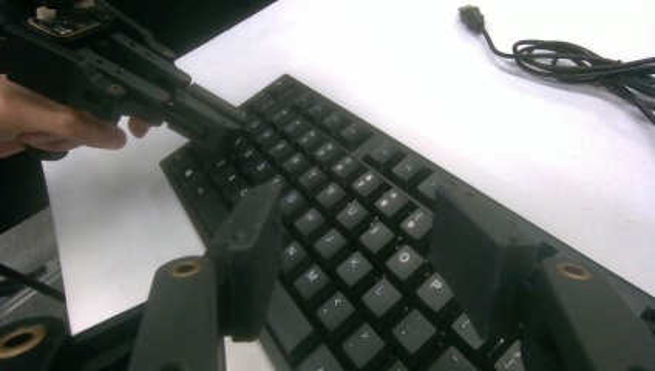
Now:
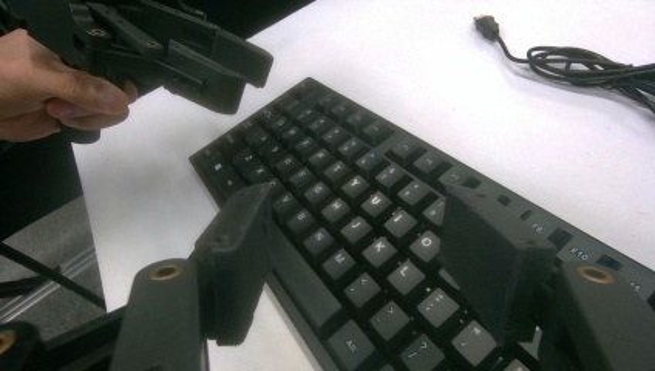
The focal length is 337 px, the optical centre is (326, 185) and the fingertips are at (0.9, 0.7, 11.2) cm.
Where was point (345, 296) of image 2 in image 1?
[317, 318]
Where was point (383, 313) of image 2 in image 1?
[357, 337]
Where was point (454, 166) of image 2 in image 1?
[435, 172]
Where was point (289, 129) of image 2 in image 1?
[263, 131]
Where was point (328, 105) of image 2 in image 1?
[304, 105]
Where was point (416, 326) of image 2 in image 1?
[391, 351]
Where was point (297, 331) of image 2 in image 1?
[268, 357]
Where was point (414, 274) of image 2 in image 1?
[390, 293]
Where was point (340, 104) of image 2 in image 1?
[317, 103]
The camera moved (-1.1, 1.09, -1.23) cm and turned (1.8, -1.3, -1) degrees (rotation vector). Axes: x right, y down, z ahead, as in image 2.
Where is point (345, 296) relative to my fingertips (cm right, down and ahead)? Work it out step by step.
In image 1: (317, 318)
Lens distortion: small
With the camera's turn undone = (317, 318) rotated by (-1.8, 1.3, 1) degrees = (322, 330)
Parallax in y = 330 − 296 = 34 px
Pixels from centre = 330 − 185 = 145 px
Depth = (focal length × move down − pixels from centre × move ahead) / parallax = (337 × 1.09 − 145 × (-1.23)) / 34 = (367.33 − (-178.35)) / 34 = 545.68 / 34 = 16.0 cm
Right of the camera = (x − centre x) × depth / focal length = (345 − 326) × 16.0 / 337 = 0.9 cm
Down from the camera = (y − centre y) × depth / focal length = (296 − 185) × 16.0 / 337 = 5.3 cm
From the fingertips = (right, down, depth) − fingertips = (0.9, 5.3, 16.0) − (0.9, 0.7, 11.2) = (0.0, 4.6, 4.8) cm
Between the fingers? no
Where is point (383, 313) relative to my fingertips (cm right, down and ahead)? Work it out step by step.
In image 1: (357, 337)
Lens distortion: small
With the camera's turn undone = (357, 337) rotated by (-1.8, 1.3, 1) degrees = (362, 351)
Parallax in y = 351 − 313 = 38 px
Pixels from centre = 351 − 185 = 166 px
Depth = (focal length × move down − pixels from centre × move ahead) / parallax = (337 × 1.09 − 166 × (-1.23)) / 38 = (367.33 − (-204.18)) / 38 = 571.51 / 38 = 15.0 cm
Right of the camera = (x − centre x) × depth / focal length = (383 − 326) × 15.0 / 337 = 2.5 cm
Down from the camera = (y − centre y) × depth / focal length = (313 − 185) × 15.0 / 337 = 5.7 cm
From the fingertips = (right, down, depth) − fingertips = (2.5, 5.7, 15.0) − (0.9, 0.7, 11.2) = (1.6, 5.0, 3.8) cm
Between the fingers? no
